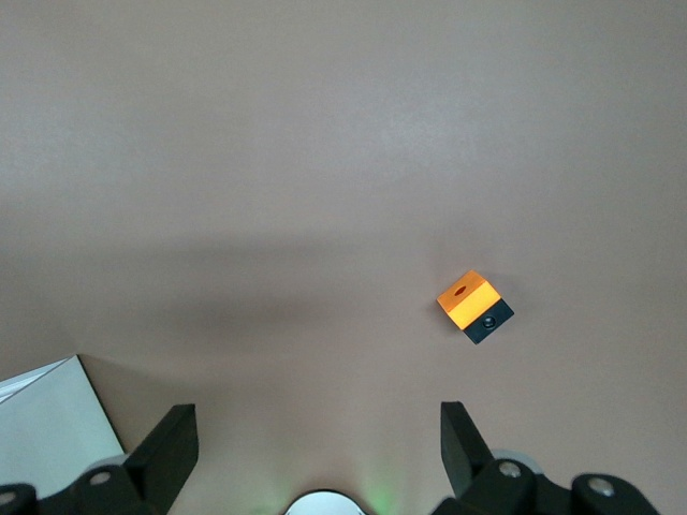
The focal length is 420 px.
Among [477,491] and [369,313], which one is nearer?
[477,491]

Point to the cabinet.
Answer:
(43, 430)

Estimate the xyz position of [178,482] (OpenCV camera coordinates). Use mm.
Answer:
(-54, 72, 132)

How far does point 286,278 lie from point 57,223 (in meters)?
0.360

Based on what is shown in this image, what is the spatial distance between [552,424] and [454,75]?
0.579 metres

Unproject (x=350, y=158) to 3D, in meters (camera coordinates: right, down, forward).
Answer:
(0.007, -0.148, 0.609)

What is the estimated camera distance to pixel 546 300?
64.8cm

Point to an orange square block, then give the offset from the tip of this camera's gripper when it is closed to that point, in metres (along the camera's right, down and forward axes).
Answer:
(472, 306), offset (0.186, 0.006, 0.411)

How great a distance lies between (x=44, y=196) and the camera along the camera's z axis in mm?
623

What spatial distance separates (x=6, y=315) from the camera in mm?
659

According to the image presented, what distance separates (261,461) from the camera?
2.324ft

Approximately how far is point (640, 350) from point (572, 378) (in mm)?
115

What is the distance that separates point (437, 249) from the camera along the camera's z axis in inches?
24.97

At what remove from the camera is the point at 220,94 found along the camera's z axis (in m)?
0.593

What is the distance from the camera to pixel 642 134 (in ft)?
1.962

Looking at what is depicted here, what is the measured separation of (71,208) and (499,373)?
2.361 ft

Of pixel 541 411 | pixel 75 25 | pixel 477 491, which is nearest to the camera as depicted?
pixel 477 491

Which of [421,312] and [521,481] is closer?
[521,481]

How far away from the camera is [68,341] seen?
2.189 ft
